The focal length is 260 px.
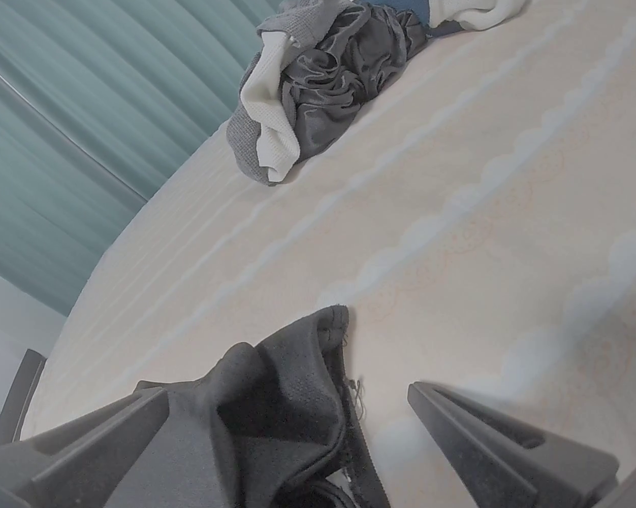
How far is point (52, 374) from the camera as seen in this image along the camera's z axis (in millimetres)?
509

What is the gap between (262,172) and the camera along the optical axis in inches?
10.48

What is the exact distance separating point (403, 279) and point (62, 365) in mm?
842

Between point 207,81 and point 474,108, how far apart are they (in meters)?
1.494

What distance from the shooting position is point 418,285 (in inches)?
4.67

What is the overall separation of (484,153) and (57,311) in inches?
119.42

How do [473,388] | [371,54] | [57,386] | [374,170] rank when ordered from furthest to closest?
[57,386] → [371,54] → [374,170] → [473,388]

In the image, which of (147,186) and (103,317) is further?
(147,186)

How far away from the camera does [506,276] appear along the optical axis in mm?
97

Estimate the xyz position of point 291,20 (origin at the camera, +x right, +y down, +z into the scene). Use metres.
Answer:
(-0.018, -0.225, 0.204)

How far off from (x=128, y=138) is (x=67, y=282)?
1413 mm

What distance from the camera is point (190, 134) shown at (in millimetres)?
1334

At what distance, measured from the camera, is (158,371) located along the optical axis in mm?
196

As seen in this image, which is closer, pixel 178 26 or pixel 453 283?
pixel 453 283

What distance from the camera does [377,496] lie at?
72 millimetres

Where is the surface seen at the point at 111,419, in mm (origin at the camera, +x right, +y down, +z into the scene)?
(-58, 48, 53)

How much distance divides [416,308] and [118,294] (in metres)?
0.566

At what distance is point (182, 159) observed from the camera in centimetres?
140.3

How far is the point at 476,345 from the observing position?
9.0 centimetres

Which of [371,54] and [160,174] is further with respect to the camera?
[160,174]

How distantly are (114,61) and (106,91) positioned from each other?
17.6cm

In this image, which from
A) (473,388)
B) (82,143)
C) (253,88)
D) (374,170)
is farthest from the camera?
(82,143)

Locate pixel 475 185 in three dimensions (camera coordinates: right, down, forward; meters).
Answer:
(0.085, -0.036, 0.131)
